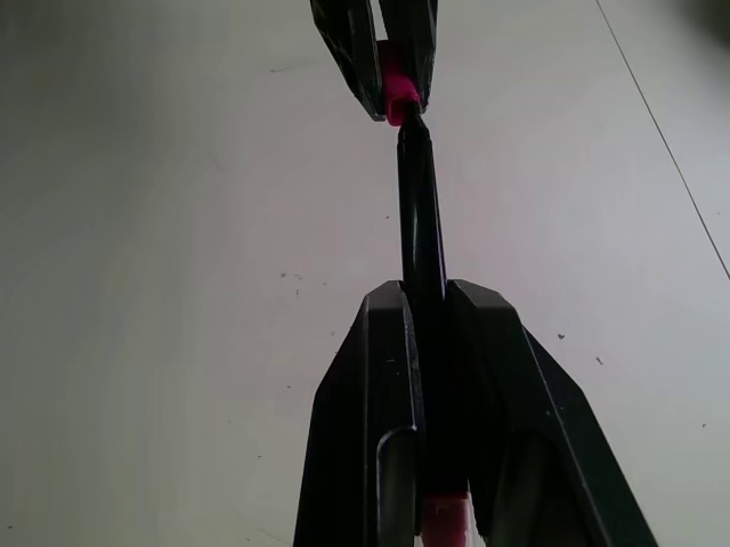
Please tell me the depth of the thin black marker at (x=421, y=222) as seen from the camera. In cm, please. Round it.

Roughly 10 centimeters.

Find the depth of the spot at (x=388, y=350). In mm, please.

Roughly 69 millimeters.

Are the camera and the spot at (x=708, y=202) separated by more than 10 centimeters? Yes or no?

Yes.

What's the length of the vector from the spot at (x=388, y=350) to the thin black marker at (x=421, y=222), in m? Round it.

Roughly 0.04 meters.

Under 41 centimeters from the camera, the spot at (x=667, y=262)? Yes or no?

Yes.

